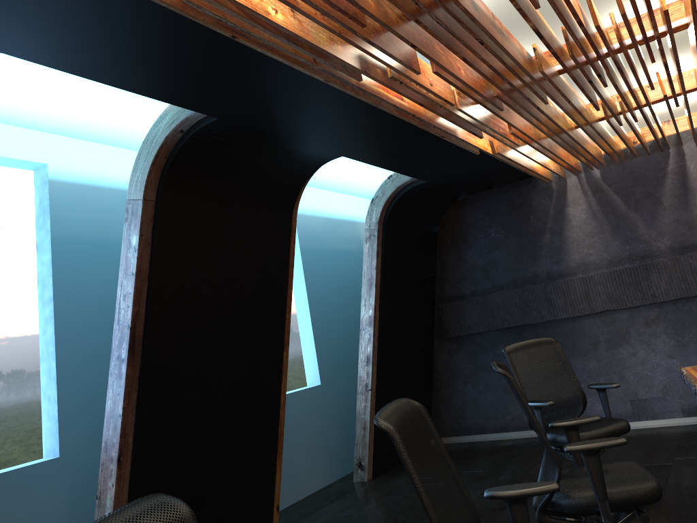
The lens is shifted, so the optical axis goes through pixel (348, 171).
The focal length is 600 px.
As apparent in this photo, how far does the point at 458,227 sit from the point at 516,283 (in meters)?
1.05

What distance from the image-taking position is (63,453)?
4.32 meters

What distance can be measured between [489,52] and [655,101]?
288cm

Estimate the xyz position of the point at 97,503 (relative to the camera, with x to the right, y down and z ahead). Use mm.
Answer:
(-1641, 2168, 3904)

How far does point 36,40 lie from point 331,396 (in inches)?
223

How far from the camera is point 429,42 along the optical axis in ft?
11.1

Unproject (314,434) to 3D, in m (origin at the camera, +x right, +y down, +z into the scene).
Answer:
(-0.38, 2.95, 6.71)

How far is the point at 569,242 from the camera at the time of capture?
7300 mm

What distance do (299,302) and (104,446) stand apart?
11.8 ft

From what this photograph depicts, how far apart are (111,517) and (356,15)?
2205 mm

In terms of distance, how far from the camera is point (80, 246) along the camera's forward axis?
4926 millimetres

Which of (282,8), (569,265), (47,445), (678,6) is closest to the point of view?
(282,8)

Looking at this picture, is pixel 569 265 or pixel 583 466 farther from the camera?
pixel 569 265

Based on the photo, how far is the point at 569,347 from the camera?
7.13 m

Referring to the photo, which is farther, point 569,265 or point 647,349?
point 569,265

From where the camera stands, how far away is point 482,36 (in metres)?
3.30

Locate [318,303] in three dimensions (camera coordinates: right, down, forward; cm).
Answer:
(-37, 165, 751)

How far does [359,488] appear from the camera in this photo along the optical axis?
6.22 m

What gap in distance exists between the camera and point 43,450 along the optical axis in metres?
4.40

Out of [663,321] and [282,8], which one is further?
[663,321]

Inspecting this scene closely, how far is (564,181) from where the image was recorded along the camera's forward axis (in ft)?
24.4

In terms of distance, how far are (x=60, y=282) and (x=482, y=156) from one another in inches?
159

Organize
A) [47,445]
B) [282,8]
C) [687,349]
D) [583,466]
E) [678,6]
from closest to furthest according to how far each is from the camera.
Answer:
[282,8]
[583,466]
[678,6]
[47,445]
[687,349]
